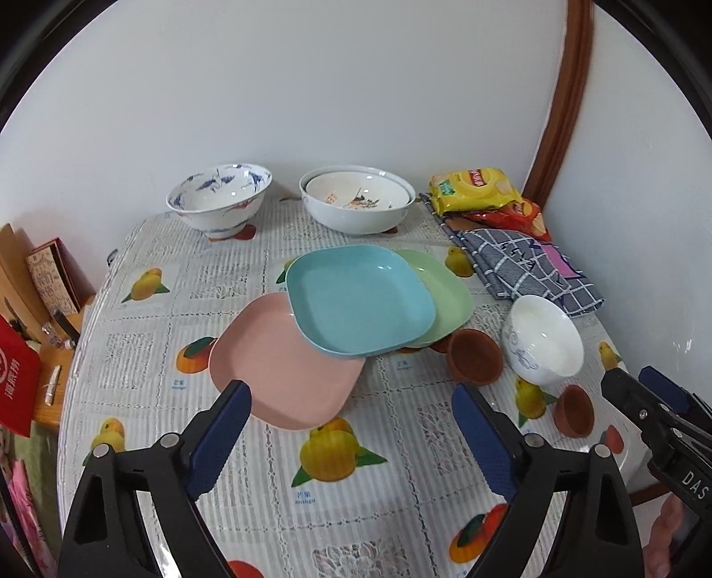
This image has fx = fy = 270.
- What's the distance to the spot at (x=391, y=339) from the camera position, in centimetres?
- 26.0 centimetres
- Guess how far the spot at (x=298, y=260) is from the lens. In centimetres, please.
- 29.6 centimetres
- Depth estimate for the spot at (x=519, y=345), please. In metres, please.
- 0.260 metres
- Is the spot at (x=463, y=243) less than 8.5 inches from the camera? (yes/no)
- no
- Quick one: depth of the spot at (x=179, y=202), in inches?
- 14.6 inches
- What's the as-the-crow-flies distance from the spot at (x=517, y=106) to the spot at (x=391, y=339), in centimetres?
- 65.1 centimetres
